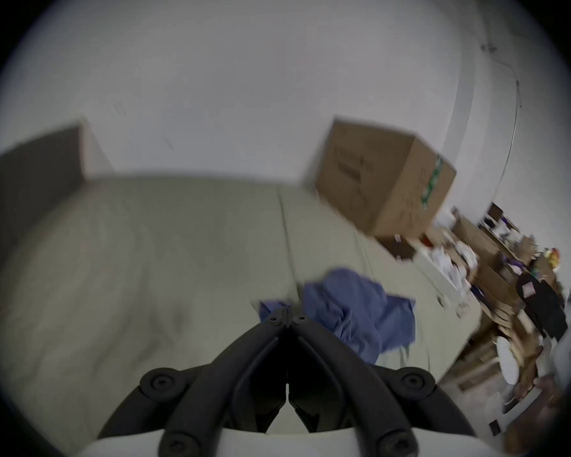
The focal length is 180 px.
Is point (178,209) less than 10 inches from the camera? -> no
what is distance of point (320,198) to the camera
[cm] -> about 101.8 centimeters
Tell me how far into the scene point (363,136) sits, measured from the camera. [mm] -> about 782 millimeters
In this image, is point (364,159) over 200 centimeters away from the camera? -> no
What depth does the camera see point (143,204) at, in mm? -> about 544 millimeters
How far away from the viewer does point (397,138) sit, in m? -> about 0.604 meters
